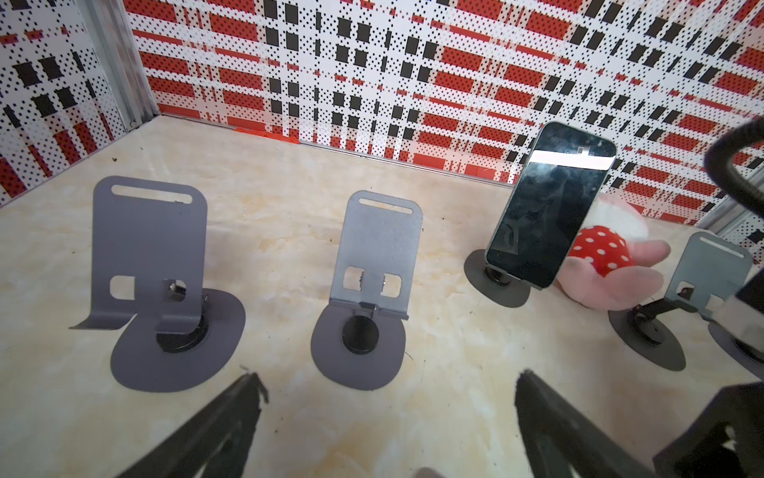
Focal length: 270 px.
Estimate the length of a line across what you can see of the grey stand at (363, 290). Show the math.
Real span ≈ 5.8 cm
Endpoints: (332, 283), (408, 300)
Span in the image = √((408 - 332)² + (300 - 283)²) = 78 px
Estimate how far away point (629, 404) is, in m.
0.254
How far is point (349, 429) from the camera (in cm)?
19.4
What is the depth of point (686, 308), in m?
0.279
